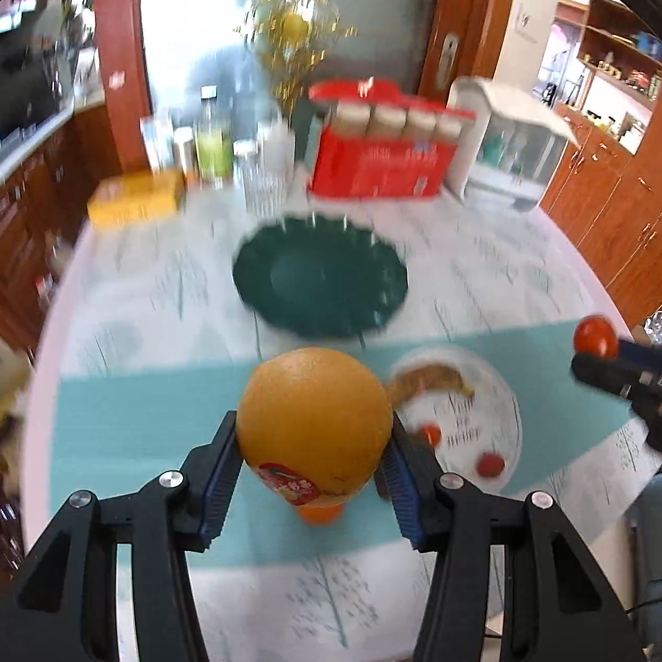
If one were laid flat on top of the other, which could completely hide the other from above, the green plate near [257, 277] or the large orange near [314, 428]? -> the green plate
For a product photo, which of the large orange near [314, 428] or the green plate near [257, 277] would need the bigger light tent? -> the green plate
